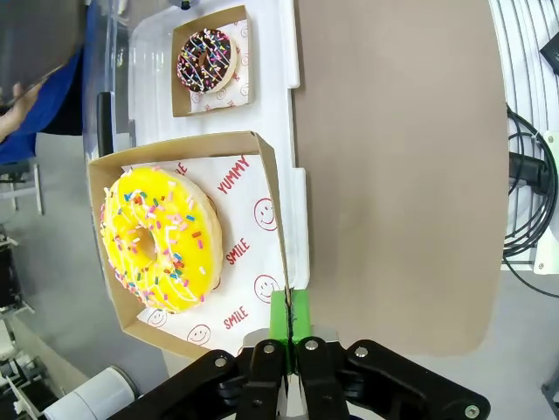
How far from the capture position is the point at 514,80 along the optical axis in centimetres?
38.1

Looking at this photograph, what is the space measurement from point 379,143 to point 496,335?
98.9 cm

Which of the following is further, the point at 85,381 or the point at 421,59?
the point at 85,381

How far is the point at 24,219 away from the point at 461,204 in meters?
3.889

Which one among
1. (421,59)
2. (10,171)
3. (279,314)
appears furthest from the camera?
(10,171)

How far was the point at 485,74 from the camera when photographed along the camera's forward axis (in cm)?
29.1

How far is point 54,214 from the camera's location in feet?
7.700

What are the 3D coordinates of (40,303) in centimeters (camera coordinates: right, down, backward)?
(-288.3, 107.2, -295.1)

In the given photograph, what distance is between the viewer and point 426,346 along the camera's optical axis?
38.3 centimetres

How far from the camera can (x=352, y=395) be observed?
0.095 meters

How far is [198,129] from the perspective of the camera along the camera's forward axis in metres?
0.455

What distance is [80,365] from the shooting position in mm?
2800

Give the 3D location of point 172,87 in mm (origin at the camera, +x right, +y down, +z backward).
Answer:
(-155, -186, -419)

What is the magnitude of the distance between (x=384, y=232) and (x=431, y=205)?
68mm

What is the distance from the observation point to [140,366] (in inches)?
87.76

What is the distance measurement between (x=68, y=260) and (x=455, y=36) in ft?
9.865

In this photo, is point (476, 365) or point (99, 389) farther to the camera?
point (99, 389)

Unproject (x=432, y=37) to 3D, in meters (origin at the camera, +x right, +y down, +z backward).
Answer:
(0.184, -0.212, -0.306)

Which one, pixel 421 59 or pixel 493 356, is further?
pixel 493 356

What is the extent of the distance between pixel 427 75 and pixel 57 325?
3985 mm

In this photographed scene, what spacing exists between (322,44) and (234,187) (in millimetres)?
290

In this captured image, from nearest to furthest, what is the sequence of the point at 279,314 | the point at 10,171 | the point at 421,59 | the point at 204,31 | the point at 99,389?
the point at 279,314 < the point at 421,59 < the point at 204,31 < the point at 99,389 < the point at 10,171

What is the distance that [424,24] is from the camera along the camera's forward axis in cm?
30.6
